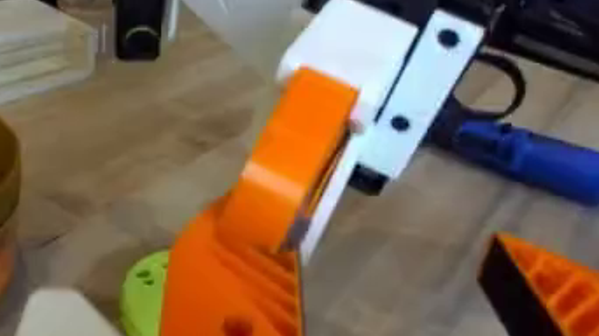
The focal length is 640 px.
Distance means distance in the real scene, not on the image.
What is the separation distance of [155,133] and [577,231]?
0.374m

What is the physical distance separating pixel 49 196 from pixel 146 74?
0.255m

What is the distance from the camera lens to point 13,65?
59.0cm

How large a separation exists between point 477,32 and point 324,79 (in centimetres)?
8.0

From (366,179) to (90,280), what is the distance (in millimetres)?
201

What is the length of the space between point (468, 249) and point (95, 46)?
0.423m

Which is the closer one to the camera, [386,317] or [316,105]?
[316,105]

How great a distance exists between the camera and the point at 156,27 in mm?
362

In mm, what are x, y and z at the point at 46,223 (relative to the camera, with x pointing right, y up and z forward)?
(-182, -39, 437)

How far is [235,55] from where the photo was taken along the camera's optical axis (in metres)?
0.784

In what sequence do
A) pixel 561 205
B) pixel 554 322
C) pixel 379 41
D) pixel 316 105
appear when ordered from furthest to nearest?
1. pixel 561 205
2. pixel 379 41
3. pixel 316 105
4. pixel 554 322

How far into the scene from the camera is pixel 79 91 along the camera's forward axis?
0.624 metres

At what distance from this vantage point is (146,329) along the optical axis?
1.155ft

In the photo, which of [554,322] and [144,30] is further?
[144,30]

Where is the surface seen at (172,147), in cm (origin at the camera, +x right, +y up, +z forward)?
(-11.4, 1.9, 56.5)

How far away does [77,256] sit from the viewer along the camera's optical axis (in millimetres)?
413

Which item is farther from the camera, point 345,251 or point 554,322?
point 345,251

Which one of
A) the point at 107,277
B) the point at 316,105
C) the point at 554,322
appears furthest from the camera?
the point at 107,277

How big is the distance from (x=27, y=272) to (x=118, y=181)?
0.131m

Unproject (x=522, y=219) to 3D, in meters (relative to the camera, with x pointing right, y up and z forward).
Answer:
(0.186, -0.045, 0.580)

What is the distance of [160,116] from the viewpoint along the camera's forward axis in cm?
61.3

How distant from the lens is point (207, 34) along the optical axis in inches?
32.49

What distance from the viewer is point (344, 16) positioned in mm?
230
